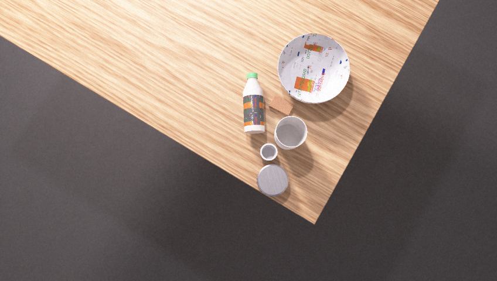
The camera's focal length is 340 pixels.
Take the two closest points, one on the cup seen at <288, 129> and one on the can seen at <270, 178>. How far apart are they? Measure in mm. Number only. 48
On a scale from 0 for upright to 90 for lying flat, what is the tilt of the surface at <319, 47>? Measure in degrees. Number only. 50
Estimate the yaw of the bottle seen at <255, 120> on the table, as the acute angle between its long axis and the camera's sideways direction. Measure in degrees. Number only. 88
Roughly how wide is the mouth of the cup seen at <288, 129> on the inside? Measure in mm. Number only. 78
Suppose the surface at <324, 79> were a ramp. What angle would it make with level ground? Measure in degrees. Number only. 0
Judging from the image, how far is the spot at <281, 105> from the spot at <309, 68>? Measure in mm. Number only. 142
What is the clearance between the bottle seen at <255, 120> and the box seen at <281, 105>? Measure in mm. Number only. 18
